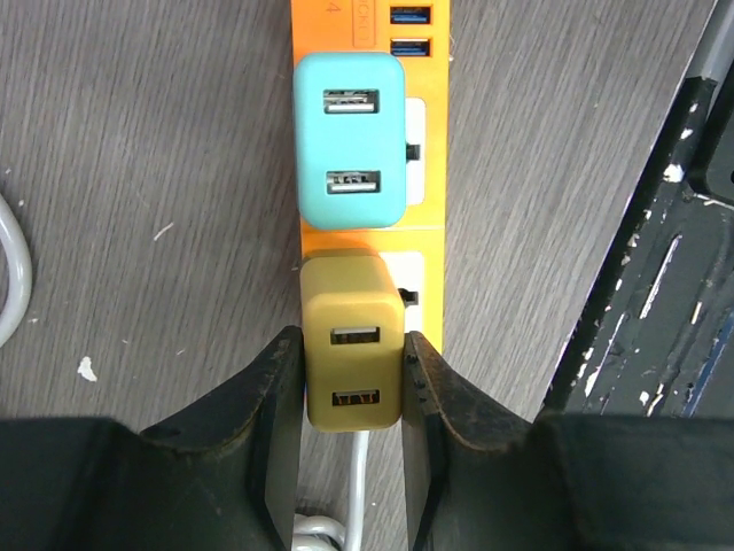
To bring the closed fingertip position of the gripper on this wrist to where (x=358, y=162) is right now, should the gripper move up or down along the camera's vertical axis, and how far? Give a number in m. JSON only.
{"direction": "up", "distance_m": 0.045}

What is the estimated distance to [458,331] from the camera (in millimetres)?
211

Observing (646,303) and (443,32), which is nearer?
(443,32)

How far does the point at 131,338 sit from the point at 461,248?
137mm

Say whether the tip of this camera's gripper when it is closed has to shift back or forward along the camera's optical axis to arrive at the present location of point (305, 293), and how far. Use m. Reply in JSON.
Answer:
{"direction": "back", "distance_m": 0.023}

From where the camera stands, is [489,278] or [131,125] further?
[489,278]

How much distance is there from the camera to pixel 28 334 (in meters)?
0.188

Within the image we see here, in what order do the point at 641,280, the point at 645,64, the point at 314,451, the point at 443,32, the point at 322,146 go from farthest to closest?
1. the point at 641,280
2. the point at 645,64
3. the point at 443,32
4. the point at 322,146
5. the point at 314,451

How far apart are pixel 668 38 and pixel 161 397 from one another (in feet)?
0.812

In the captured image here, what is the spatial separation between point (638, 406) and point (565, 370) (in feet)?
0.134

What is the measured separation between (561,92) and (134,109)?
0.526ft

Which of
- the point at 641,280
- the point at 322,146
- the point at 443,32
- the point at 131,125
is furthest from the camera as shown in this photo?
the point at 641,280

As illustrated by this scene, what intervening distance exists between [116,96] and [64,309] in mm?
82

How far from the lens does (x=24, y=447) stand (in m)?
0.033

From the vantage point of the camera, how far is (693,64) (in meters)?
0.200

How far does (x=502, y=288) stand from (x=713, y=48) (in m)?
0.126

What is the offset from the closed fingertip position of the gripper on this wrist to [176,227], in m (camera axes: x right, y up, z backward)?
(-0.067, 0.037, -0.037)

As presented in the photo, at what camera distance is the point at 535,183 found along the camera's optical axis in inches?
7.91

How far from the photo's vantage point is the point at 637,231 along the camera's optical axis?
0.212 meters

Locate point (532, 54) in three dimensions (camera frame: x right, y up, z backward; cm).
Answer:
(6.3, 8.4, -18.9)

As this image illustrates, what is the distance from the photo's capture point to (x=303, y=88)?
11.0 centimetres

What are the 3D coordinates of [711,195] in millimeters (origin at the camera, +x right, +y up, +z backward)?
(143, 33, -207)

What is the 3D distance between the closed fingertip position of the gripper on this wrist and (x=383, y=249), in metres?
0.033

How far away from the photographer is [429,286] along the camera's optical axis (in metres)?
0.172

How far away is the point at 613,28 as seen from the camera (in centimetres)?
19.1

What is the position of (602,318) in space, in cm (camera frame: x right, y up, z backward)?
(10.4, -1.9, -22.0)

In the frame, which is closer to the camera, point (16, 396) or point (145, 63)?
point (145, 63)
